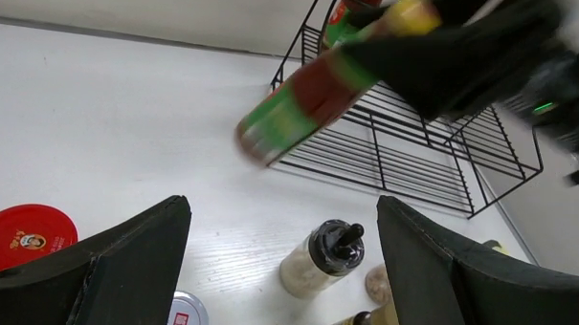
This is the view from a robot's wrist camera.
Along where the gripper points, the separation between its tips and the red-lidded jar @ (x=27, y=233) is 49 millimetres.
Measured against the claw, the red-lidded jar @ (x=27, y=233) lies left.
